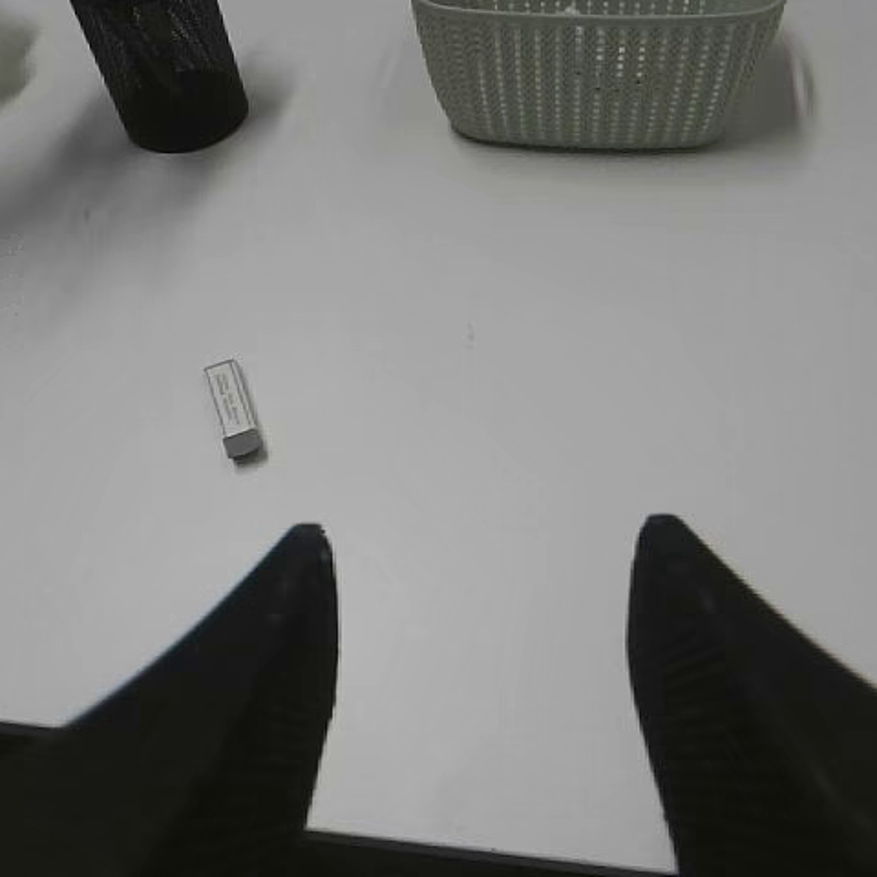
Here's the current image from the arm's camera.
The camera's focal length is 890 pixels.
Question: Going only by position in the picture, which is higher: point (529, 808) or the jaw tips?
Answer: The jaw tips are higher in the picture.

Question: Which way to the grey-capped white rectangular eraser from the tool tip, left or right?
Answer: Confirmed: left.

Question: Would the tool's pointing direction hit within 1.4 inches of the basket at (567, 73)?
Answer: no

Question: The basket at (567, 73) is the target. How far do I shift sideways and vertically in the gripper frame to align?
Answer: The gripper should go 1.9 inches to the right and 1.5 inches up.

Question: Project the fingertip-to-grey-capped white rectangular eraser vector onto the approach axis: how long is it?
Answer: 10.8 inches or so.

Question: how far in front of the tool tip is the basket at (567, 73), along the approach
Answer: About 15.3 inches along the axis.

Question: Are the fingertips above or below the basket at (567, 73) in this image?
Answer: In the image, the fingertips are below the basket at (567, 73).

